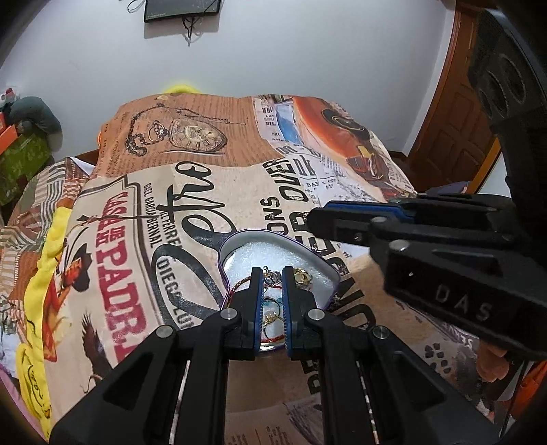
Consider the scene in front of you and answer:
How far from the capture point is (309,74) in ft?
3.658

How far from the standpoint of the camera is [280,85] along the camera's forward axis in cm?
113.3

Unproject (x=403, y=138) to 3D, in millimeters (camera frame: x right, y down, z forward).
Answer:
(1341, -852, 1751)

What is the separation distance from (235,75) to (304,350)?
1324mm

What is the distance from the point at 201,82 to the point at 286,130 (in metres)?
0.831

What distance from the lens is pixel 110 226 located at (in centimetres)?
18.6

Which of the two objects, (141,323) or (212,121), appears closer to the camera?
(141,323)

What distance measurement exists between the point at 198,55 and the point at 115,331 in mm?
1270

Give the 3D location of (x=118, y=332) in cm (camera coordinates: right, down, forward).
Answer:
(-13.1, 9.4, 12.1)

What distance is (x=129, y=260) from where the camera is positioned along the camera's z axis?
166mm

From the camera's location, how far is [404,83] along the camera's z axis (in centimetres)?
126.0

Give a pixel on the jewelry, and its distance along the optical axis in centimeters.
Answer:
(303, 276), 16.5 centimeters

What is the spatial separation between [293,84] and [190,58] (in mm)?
661

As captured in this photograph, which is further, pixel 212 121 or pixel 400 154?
pixel 400 154

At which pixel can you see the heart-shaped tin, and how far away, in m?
[328,270], 0.166 m

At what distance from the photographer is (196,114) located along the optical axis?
0.466 meters

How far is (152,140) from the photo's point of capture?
34.8cm

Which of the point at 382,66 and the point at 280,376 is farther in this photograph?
the point at 382,66

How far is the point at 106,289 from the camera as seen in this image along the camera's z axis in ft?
0.455
